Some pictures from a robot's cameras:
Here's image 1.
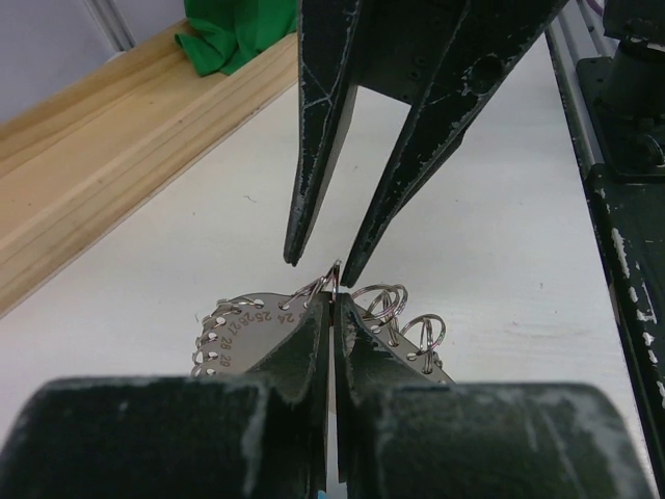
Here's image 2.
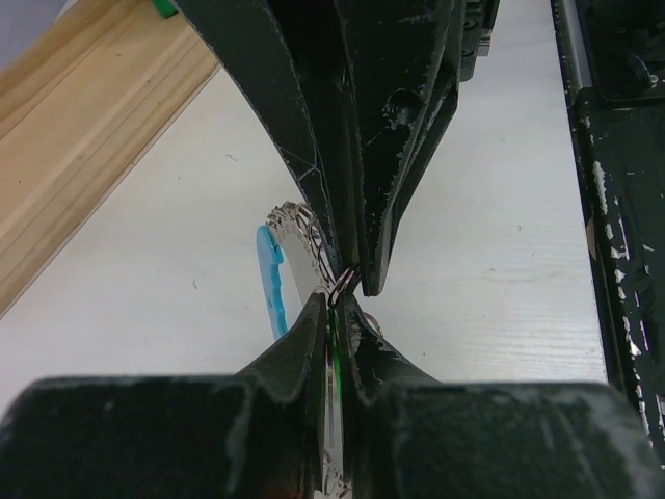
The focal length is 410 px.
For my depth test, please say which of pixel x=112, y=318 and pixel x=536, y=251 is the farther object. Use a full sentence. Of pixel x=112, y=318 and pixel x=536, y=251, the one farther from the camera is pixel x=112, y=318.
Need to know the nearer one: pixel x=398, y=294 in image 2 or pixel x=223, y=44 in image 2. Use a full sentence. Of pixel x=398, y=294 in image 2 and pixel x=223, y=44 in image 2, the one in front from the camera's view is pixel x=223, y=44 in image 2.
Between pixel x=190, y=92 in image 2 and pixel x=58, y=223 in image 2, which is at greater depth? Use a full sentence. Of pixel x=190, y=92 in image 2 and pixel x=58, y=223 in image 2, the one sitting further away is pixel x=190, y=92 in image 2.
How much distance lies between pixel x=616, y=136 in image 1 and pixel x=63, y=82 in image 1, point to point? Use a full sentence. The direct distance between pixel x=616, y=136 in image 1 and pixel x=63, y=82 in image 1 works out to 77.6 cm.
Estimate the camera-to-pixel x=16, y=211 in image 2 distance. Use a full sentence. Pixel x=16, y=211 in image 2 is at a depth of 36.3 cm.
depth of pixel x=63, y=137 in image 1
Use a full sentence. Pixel x=63, y=137 in image 1 is at a depth of 53.4 cm.
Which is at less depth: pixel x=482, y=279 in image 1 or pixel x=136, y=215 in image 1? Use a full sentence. Of pixel x=482, y=279 in image 1 and pixel x=136, y=215 in image 1, the shallower in depth is pixel x=482, y=279 in image 1.
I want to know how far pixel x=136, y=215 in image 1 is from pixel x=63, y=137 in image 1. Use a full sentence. From pixel x=136, y=215 in image 1 to pixel x=63, y=137 in image 1 it is 22.4 cm.
